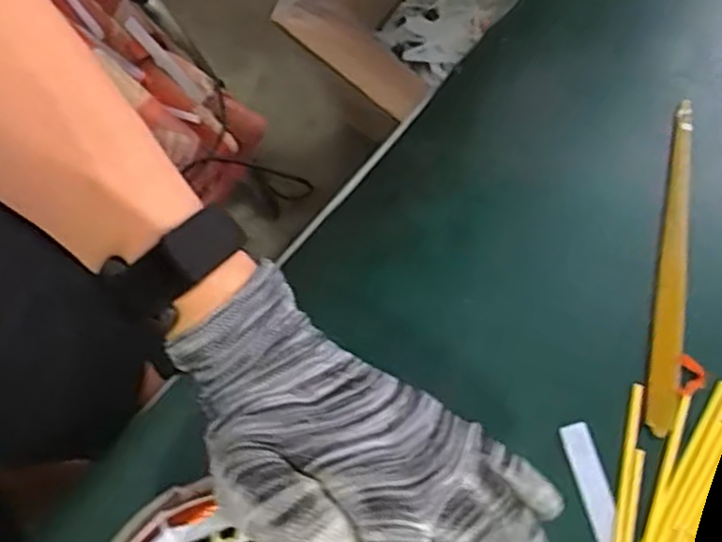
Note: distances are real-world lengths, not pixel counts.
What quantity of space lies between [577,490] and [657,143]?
23.1 centimetres

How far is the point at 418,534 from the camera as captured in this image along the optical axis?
0.245 metres

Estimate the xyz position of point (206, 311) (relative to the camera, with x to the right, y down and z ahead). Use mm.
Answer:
(-59, 16, 279)

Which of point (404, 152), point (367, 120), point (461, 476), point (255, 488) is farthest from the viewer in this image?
point (367, 120)

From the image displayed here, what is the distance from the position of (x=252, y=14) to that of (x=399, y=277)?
1.005m

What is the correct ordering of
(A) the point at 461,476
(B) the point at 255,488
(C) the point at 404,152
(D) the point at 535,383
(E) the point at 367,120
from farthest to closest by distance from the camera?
(E) the point at 367,120 > (C) the point at 404,152 > (D) the point at 535,383 > (A) the point at 461,476 > (B) the point at 255,488

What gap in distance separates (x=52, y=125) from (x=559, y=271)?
1.022 feet

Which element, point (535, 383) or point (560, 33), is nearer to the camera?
point (535, 383)

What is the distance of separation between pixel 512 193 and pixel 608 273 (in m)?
0.079

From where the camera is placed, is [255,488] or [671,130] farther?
[671,130]

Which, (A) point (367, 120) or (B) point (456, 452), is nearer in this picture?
(B) point (456, 452)

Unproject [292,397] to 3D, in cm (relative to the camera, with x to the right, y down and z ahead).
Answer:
(-2.6, 4.7, 27.2)

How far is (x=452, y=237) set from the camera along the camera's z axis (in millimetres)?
472

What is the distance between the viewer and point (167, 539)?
0.848 ft

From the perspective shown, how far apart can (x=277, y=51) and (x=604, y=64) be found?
2.963ft

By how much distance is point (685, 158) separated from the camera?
1.576 feet

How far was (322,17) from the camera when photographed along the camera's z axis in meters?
0.966

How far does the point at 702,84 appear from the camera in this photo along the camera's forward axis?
19.26 inches

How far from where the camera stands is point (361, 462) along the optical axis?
252 millimetres

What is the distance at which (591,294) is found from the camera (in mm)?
453

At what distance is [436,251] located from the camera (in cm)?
47.2

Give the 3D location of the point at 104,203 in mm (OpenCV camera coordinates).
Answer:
(-94, -25, 269)

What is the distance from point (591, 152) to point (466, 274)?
11.9 cm
